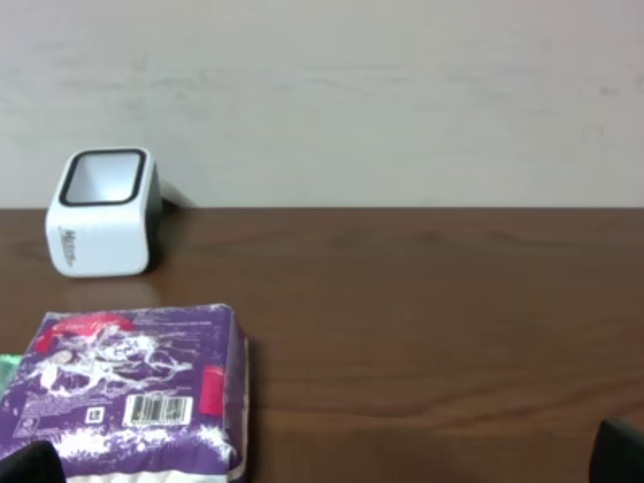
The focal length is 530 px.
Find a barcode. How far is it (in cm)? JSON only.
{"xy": [152, 411], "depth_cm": 25.4}
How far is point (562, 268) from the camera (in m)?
0.478
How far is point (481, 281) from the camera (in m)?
0.461
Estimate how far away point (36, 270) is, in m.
0.494
